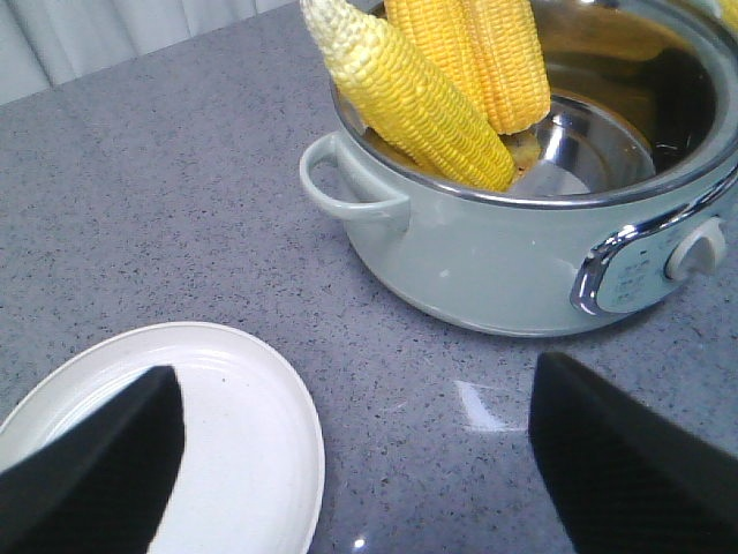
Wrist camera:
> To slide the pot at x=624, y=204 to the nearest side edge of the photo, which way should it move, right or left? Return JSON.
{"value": "right"}
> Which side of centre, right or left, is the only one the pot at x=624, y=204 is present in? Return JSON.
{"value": "right"}
